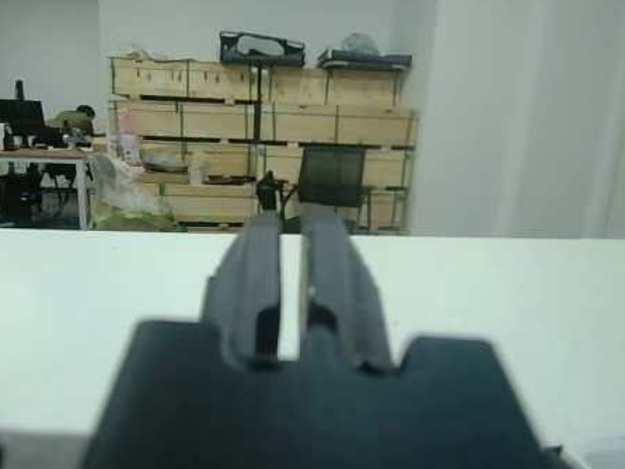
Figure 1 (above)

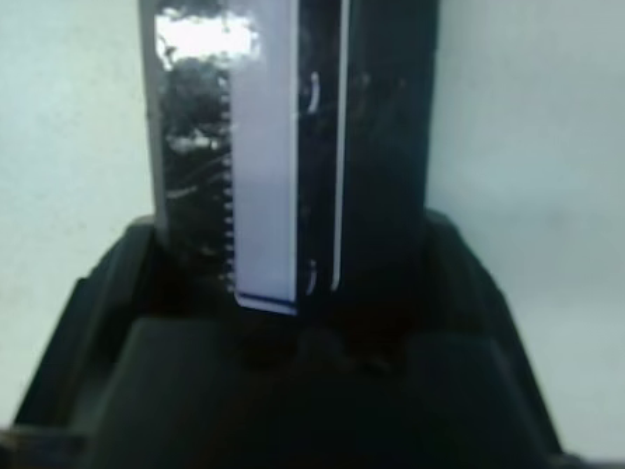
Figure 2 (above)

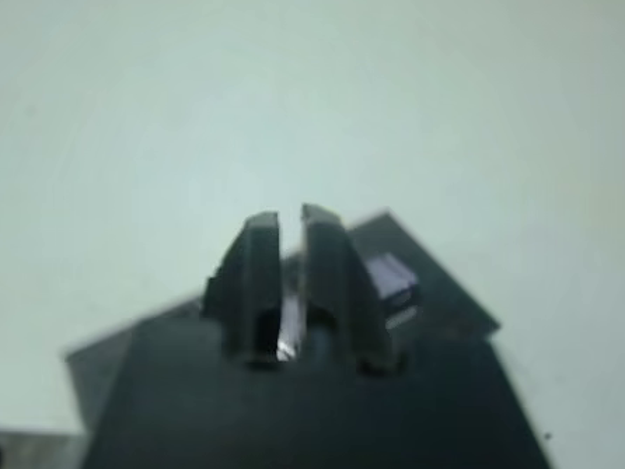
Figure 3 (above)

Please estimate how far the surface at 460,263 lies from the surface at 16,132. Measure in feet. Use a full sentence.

The distance of the surface at 460,263 from the surface at 16,132 is about 0.7 feet.

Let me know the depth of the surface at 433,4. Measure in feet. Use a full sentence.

The depth at the surface at 433,4 is 1.1 feet.

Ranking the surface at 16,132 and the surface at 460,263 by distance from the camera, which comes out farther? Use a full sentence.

Measured from the camera, the farther of the surface at 16,132 and the surface at 460,263 is the surface at 16,132.

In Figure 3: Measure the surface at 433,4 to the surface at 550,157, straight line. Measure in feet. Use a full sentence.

A string stretched from the surface at 433,4 to the surface at 550,157 would measure 0.6 feet.

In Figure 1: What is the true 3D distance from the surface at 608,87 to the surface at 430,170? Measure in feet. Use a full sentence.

The 3D distance between the surface at 608,87 and the surface at 430,170 comes to 4.0 feet.

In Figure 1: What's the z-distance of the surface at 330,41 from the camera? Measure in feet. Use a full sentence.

The camera sees the surface at 330,41 at a depth of 9.9 feet.

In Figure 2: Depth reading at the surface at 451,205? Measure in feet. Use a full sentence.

From the look of it, the surface at 451,205 is 0.4 feet from the camera.

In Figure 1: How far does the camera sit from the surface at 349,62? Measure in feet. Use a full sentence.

The surface at 349,62 is at a depth of 8.8 feet.

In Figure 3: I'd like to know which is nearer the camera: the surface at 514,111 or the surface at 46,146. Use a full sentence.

Of the two, the surface at 514,111 and the surface at 46,146, the one nearest the camera is the surface at 46,146.

